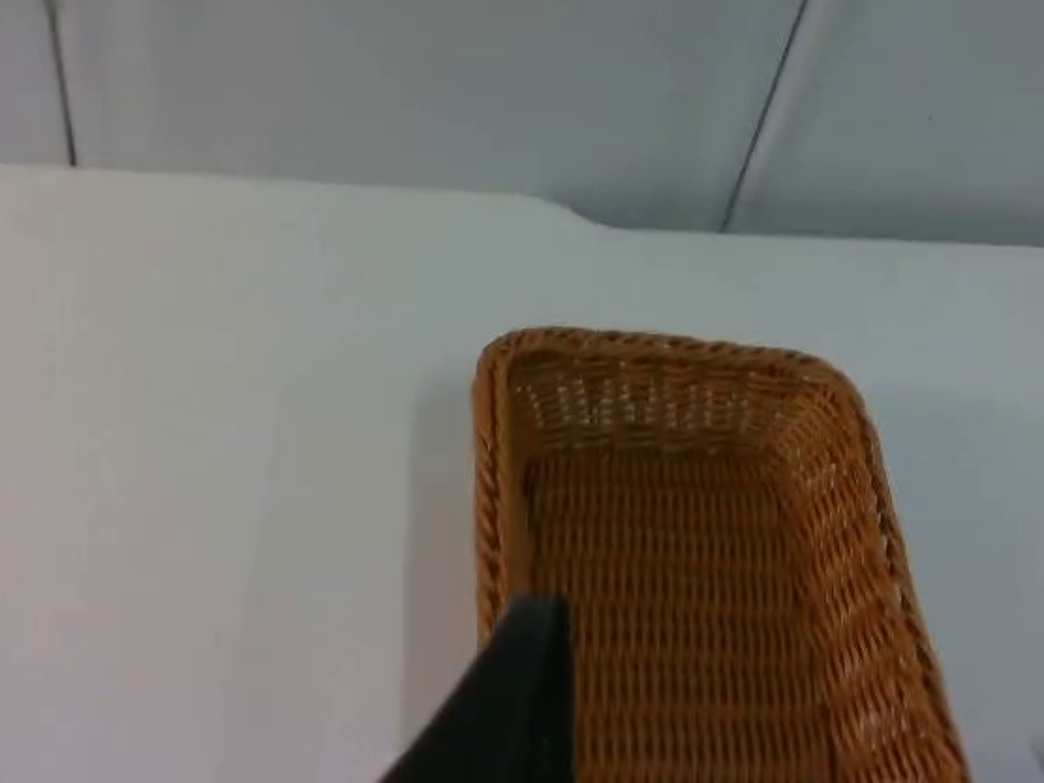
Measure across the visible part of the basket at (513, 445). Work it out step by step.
Actual size ~ 18.8 cm
Edge pixels: (477, 555), (905, 555)
Size in pixels = 905 - 477 = 428 px
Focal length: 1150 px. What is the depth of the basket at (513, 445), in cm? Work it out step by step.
Depth = focal length * actual size / size in pixels = 1150 * 18.8 / 428 = 50.5 cm
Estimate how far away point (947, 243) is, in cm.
78.6
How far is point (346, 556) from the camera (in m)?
0.519
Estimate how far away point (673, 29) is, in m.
0.651
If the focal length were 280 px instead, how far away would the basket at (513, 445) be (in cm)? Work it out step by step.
Depth = focal length * actual size / size in pixels = 280 * 18.8 / 428 = 12.3 cm
